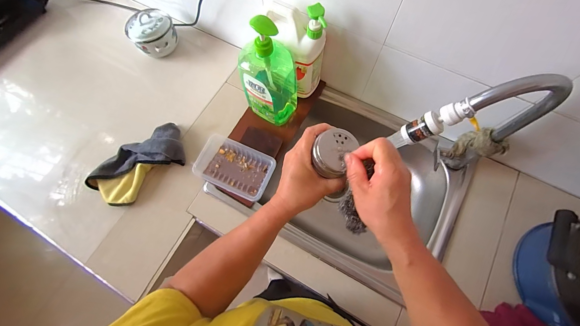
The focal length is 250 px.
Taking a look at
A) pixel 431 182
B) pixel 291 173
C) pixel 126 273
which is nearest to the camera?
pixel 291 173

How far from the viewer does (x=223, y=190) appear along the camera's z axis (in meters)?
0.644

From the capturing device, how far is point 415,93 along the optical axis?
598 millimetres

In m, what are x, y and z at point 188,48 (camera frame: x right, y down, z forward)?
(-0.329, -0.374, 0.806)

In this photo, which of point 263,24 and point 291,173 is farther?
point 263,24

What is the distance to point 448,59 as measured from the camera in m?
0.504

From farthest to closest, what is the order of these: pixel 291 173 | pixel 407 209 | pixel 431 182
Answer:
pixel 431 182 > pixel 291 173 > pixel 407 209

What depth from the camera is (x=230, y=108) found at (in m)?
0.732

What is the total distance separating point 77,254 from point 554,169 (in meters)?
1.219

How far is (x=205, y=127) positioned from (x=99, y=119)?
15.50 inches

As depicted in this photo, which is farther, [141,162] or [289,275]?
[141,162]

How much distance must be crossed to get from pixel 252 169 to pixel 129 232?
1.165ft

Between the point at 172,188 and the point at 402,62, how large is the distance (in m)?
0.641

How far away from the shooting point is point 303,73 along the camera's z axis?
59.2cm

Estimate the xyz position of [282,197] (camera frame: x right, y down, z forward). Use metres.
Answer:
(-0.009, 0.045, 0.322)

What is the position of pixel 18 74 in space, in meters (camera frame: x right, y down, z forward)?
(-1.004, -0.325, 0.915)

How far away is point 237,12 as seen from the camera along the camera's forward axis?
0.672 metres

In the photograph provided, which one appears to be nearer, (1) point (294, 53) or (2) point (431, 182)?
(1) point (294, 53)

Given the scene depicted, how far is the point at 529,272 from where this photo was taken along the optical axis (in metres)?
0.536

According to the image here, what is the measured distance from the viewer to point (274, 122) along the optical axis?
66.4 centimetres

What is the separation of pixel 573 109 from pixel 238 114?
2.350 ft

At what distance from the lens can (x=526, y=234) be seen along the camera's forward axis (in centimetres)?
58.3

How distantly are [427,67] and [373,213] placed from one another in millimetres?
417
